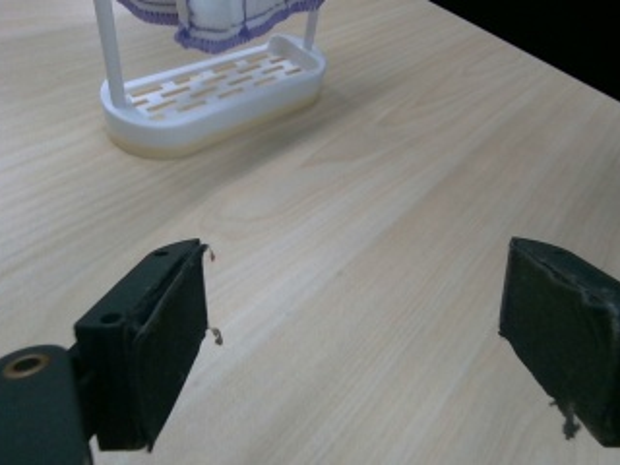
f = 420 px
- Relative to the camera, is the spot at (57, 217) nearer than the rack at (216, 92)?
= yes
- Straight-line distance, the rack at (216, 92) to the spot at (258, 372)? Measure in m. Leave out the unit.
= 0.194
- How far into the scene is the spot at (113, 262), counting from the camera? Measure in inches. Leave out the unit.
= 8.0
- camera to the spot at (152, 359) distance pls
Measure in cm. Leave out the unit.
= 6.8
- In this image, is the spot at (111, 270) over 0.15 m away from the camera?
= yes
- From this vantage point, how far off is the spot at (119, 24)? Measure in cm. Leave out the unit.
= 34.4
